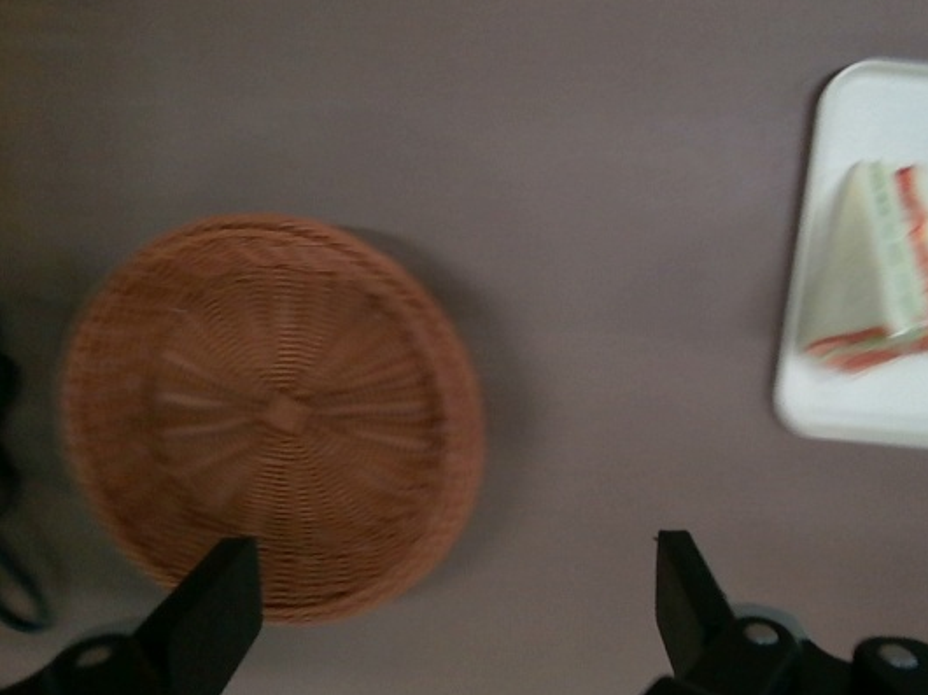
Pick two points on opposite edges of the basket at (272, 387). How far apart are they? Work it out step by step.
True span ≈ 29.0 cm
Opposite edges: (68, 346), (477, 482)
Apparent span = √((477 − 68)² + (482 − 346)²) = 431 px
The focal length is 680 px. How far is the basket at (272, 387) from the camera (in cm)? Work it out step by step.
Depth = focal length × true span ÷ apparent span = 680 × 29.0 ÷ 431 = 45.8 cm
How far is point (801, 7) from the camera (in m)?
0.457
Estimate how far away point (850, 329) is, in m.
0.458
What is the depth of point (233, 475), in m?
0.511
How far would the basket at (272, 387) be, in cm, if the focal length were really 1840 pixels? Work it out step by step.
Depth = focal length × true span ÷ apparent span = 1840 × 29.0 ÷ 431 = 123.8 cm
